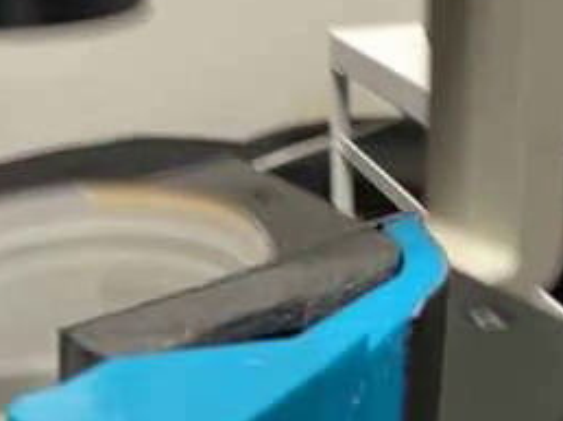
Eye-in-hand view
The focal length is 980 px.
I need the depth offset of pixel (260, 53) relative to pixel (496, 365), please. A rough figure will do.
Pixel (260, 53) is 706 millimetres farther back.

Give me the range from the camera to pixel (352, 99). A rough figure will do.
Roughly 896 millimetres from the viewpoint.

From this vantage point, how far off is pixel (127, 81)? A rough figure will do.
It's 898 millimetres away.

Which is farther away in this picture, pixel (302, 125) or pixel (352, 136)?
Pixel (302, 125), by depth.

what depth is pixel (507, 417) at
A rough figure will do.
201 millimetres.

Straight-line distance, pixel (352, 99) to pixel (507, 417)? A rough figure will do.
Somewhere around 709 millimetres.

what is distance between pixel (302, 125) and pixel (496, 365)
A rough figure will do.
Close to 744 millimetres.

